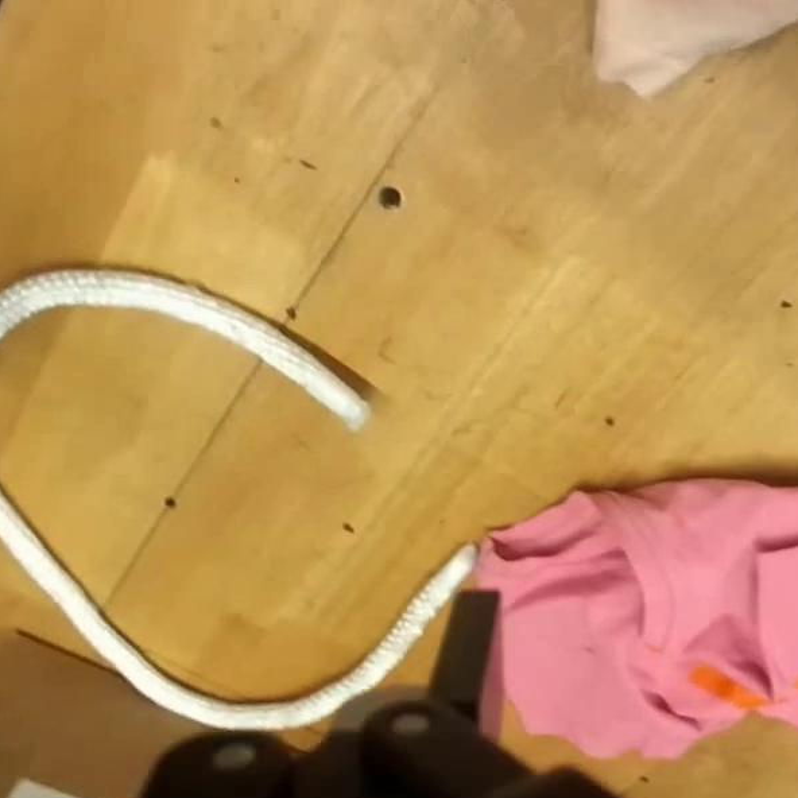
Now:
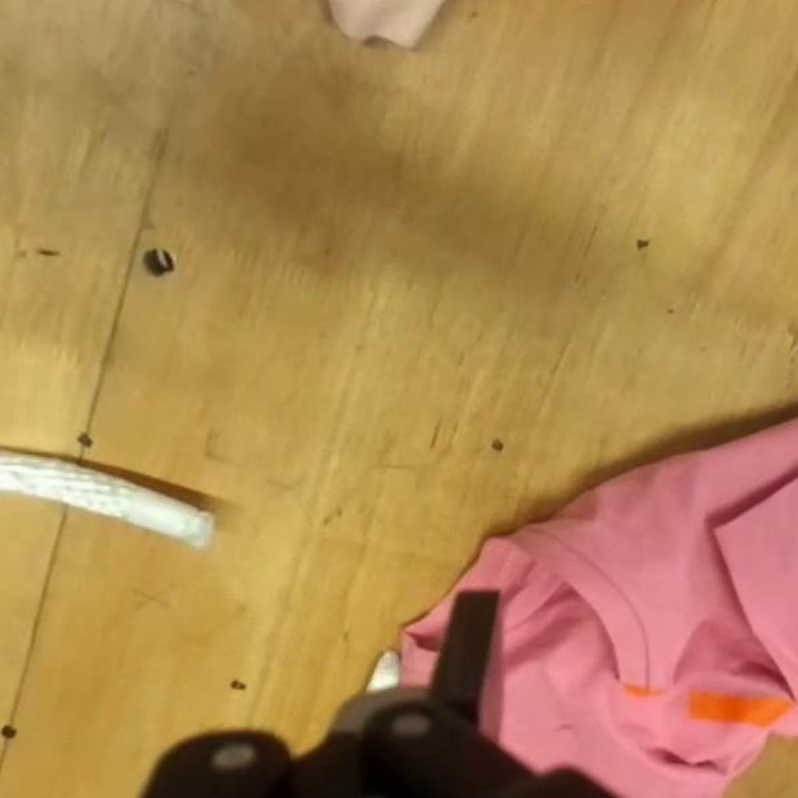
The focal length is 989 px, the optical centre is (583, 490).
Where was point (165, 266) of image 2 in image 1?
[393, 202]
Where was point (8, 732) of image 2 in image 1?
[170, 502]
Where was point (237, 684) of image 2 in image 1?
[348, 527]
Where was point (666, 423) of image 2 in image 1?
[753, 449]
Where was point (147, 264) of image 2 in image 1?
[381, 197]
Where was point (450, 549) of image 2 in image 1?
[545, 486]
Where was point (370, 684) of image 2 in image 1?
[446, 565]
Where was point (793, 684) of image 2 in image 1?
[776, 689]
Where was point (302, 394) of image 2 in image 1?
[468, 332]
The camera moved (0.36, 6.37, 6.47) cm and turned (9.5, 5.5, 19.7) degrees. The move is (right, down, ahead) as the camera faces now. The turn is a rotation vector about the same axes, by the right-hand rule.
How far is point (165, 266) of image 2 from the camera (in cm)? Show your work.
Same point in image 1: (393, 202)
Lens distortion: small
Without the rotation = (393, 202) rotated by (-9.5, -5.5, -19.7) degrees = (242, 461)
Shift in y = 461 - 266 = 195 px
Pixels from centre = 461 - 490 = -29 px
Depth = (focal length · move down - pixels from centre · move ahead) / shift = (989 · 6.37 - (-29) · 6.47) / 195 = (6299.93 - (-187.63)) / 195 = 6487.56 / 195 = 33.3 cm
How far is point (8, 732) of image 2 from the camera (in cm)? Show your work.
Same point in image 1: (170, 502)
Lens distortion: small
Without the rotation = (170, 502) rotated by (-9.5, -5.5, -19.7) degrees = (101, 837)
Shift in y = 837 - 732 = 105 px
Pixels from centre = 837 - 490 = 347 px
Depth = (focal length · move down - pixels from centre · move ahead) / shift = (989 · 6.37 - 347 · 6.47) / 105 = (6299.93 - 2245.09) / 105 = 4054.84 / 105 = 38.6 cm
